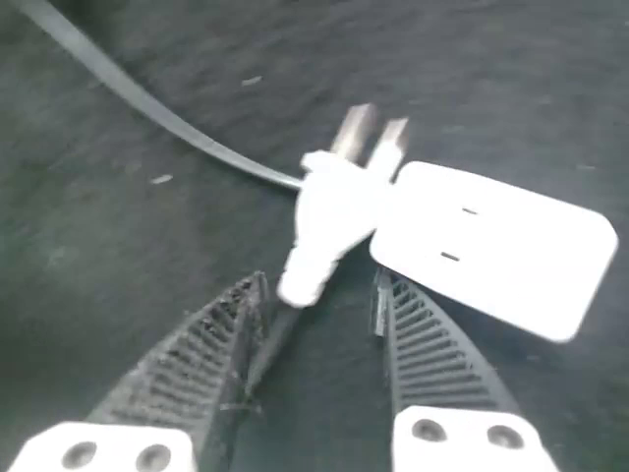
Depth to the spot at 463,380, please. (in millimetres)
90 mm
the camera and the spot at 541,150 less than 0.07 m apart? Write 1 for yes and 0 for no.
0
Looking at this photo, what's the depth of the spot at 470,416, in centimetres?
7.8 cm
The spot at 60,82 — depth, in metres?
0.145 m
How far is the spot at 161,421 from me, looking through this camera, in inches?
3.2 in
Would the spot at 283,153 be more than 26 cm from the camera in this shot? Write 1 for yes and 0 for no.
0
